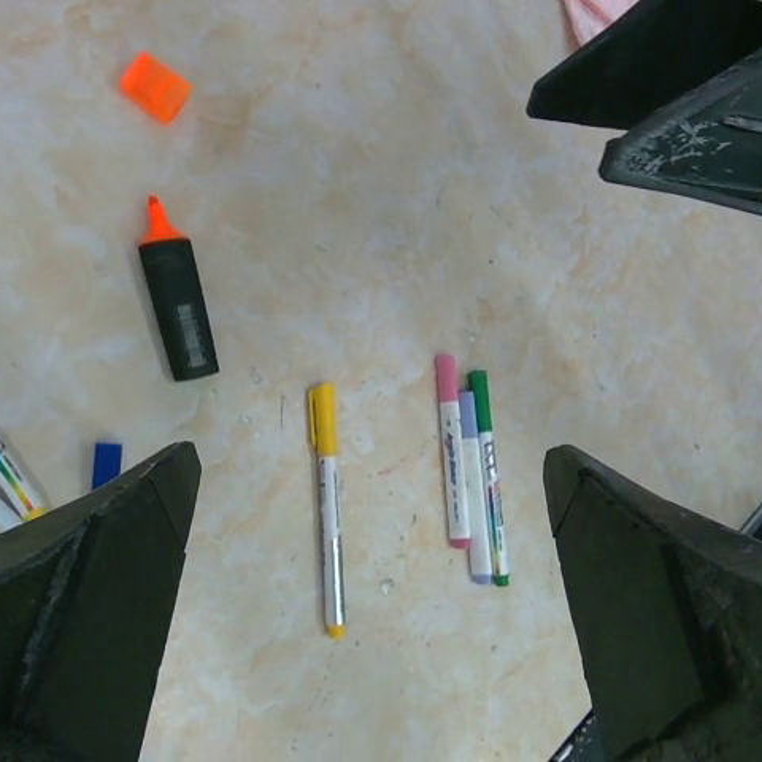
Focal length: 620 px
> How far is it from the fingertips to the purple cap near 469,427? (in inches)
10.2 in
> camera to the green cap near 477,380 distance pls
(in inches)
16.1 in
> If the gripper were to line up with the yellow cap near 321,396, would it shift left or right?
left
> What left-right shift would put the TCP in line with the green cap near 477,380? (in inches)
right by 2.7 in
> Is the orange cap near 159,91 on the gripper's right or left side?
left
